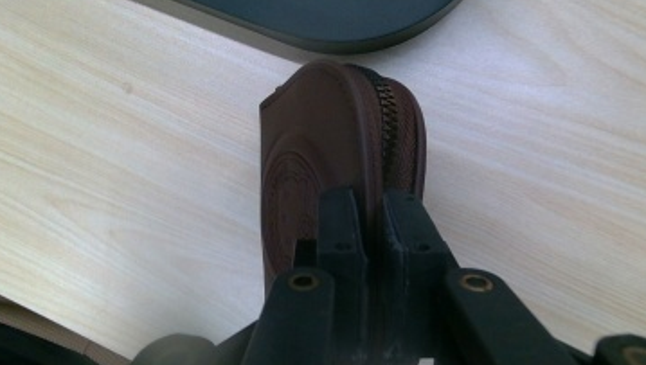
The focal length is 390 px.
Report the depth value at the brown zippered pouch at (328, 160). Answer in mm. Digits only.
114

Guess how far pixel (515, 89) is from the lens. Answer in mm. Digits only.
187

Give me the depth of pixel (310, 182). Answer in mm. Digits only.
120

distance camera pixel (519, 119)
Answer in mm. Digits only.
188

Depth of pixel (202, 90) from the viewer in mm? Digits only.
209

